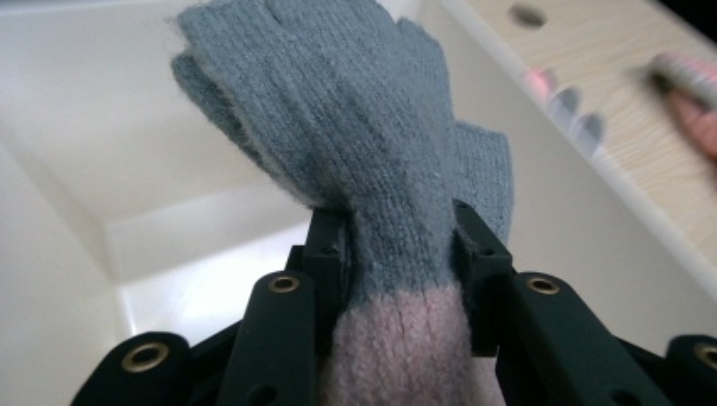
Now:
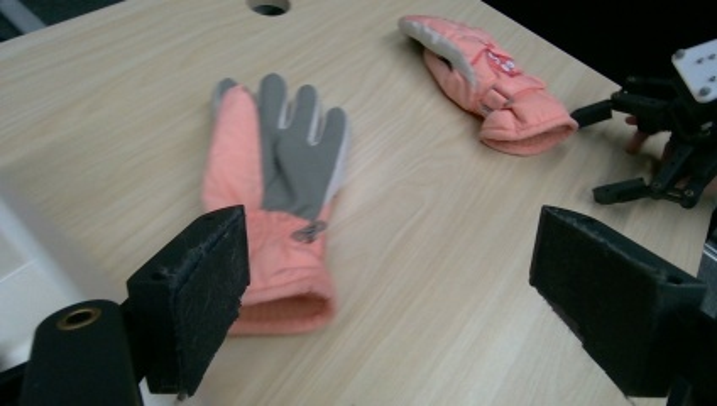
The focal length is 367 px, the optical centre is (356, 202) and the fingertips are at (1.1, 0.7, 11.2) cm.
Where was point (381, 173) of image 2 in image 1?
[618, 182]
